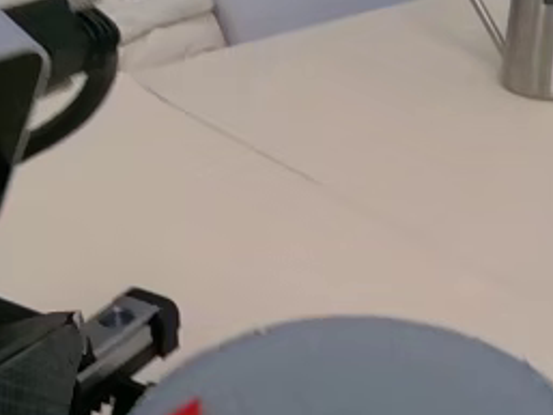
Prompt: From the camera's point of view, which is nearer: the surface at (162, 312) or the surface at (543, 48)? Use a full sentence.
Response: Comparing the surface at (162, 312) and the surface at (543, 48), the smaller distance from the camera belongs to the surface at (162, 312).

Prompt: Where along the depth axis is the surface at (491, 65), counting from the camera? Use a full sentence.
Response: The camera sees the surface at (491, 65) at a depth of 69.5 centimetres.

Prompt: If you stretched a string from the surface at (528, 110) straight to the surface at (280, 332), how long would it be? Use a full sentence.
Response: Measured in 3D, the distance from the surface at (528, 110) to the surface at (280, 332) is 55.6 centimetres.

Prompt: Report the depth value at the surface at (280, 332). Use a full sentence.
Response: The photo places the surface at (280, 332) at a depth of 8.8 centimetres.

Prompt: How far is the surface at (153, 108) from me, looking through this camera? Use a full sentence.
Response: Seen from the camera, the surface at (153, 108) lies at a depth of 64.2 centimetres.

